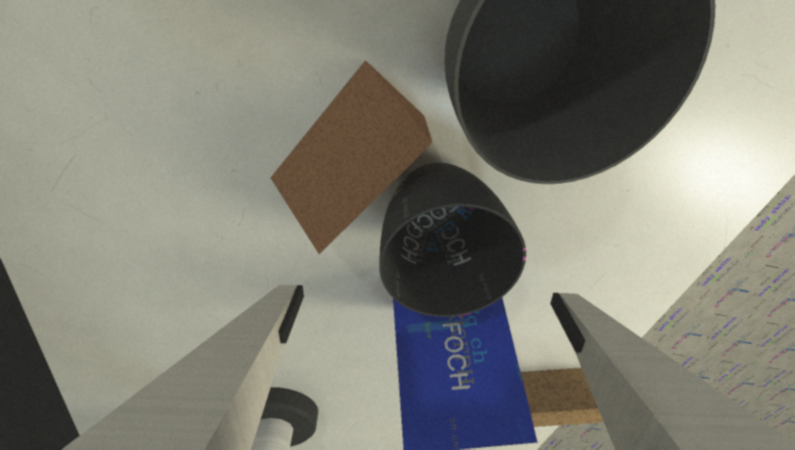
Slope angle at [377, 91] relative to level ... 43°
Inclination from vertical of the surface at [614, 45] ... 11°
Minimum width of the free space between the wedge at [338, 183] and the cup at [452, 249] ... 1.0 cm
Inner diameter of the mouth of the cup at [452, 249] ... 7.8 cm
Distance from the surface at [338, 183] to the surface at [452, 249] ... 9.6 cm
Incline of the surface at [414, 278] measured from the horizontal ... 85°
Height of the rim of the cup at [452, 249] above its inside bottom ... 7.0 cm
